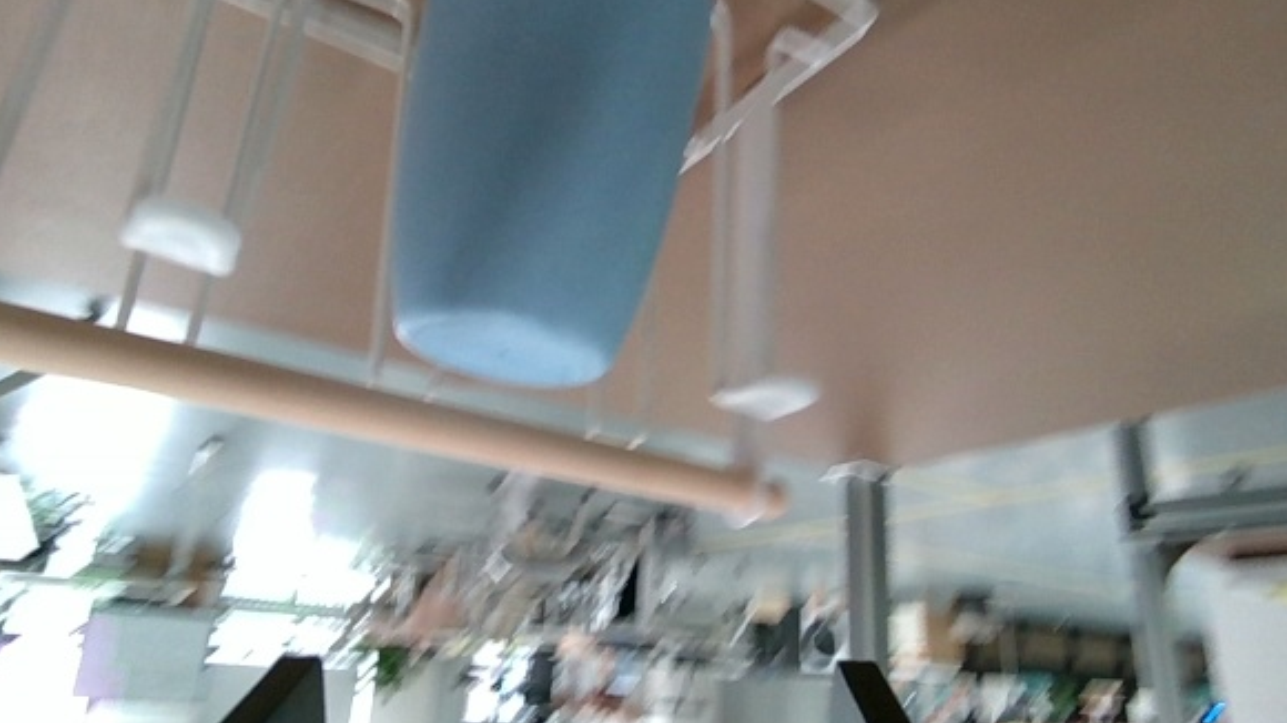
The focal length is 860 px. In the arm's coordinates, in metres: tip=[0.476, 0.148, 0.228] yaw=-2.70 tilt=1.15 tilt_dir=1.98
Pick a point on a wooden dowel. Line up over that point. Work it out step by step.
Wooden dowel: at (322, 398)
Where the gripper would land: (632, 41)
Offset right in the image ≈ -0.074 m
Offset up in the image ≈ -0.032 m
Image right, in the arm's axes = (cos(yaw), sin(yaw)) = (cos(-2.70), sin(-2.70)) = (-0.904, -0.427)
Image up, in the arm's axes = (-sin(yaw), cos(yaw)) = (0.427, -0.904)
Move = offset right × image right + offset up × image up = -0.074 × (-0.904, -0.427) + (-0.032) × (0.427, -0.904) = (0.053, 0.061) m
Target = tip + move = (0.476, 0.148) + (0.053, 0.061) = (0.529, 0.209) m
Distance to move = √(0.053² + 0.061²) = 0.081 m
Already lined up (within 0.02 m)? 0.081 ≥ 0.02, so no
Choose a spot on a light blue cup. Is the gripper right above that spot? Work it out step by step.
Light blue cup: at (544, 145)
Where the gripper would land: (632, 41)
Offset right in the image ≈ -0.018 m
Offset up in the image ≈ 0.003 m
Image right, in the arm's axes = (cos(yaw), sin(yaw)) = (cos(-2.70), sin(-2.70)) = (-0.904, -0.427)
Image up, in the arm's axes = (-sin(yaw), cos(yaw)) = (0.427, -0.904)
Move = offset right × image right + offset up × image up = -0.018 × (-0.904, -0.427) + 0.003 × (0.427, -0.904) = (0.018, 0.005) m
Target = tip + move = (0.476, 0.148) + (0.018, 0.005) = (0.494, 0.153) m
Distance to move = √(0.018² + 0.005²) = 0.019 m
Lined up (within 0.02 m)? 0.019 < 0.02, so yes
